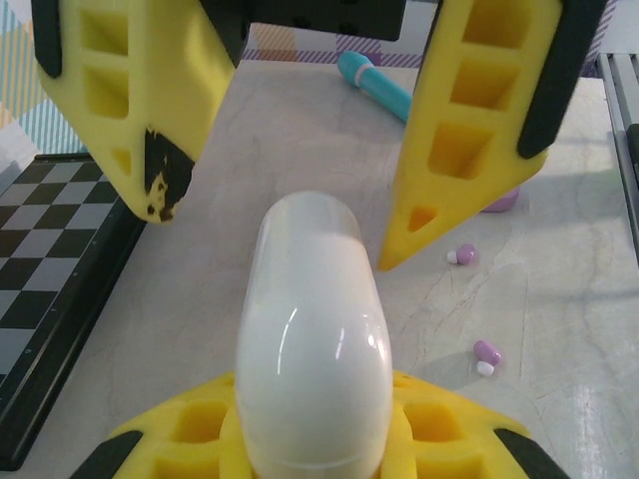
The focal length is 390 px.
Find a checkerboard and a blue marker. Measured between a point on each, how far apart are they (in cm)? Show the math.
Checkerboard: at (70, 234), depth ~ 41.1 cm
Blue marker: at (355, 67), depth ~ 60.6 cm
Gap across the image ~ 41.6 cm
Depth gap = 60.6 - 41.1 = 19.5 cm
Distance = sqrt(gap across the image**2 + depth gap**2) = sqrt(41.6**2 + 19.5**2) = 45.9 cm
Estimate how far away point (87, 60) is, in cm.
8.1
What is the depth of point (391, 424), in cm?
6.1
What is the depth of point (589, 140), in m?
0.479
